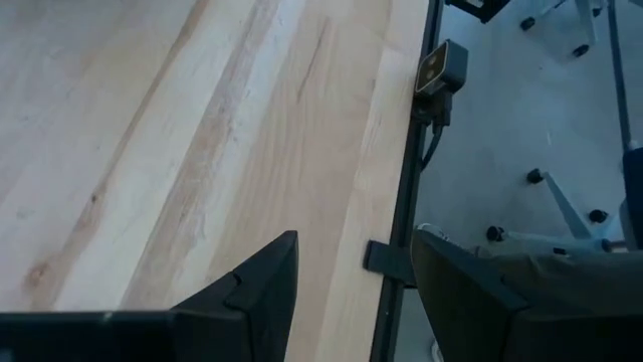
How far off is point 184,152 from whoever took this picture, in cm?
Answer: That's 25.9 cm.
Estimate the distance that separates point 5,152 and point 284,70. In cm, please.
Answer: It's about 22.0 cm.
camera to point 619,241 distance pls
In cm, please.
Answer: Point 619,241 sits about 131.6 cm away.
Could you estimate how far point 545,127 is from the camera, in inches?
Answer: Somewhere near 68.4 in.
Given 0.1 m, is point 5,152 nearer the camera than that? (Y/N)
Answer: N
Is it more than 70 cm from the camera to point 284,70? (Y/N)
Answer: N
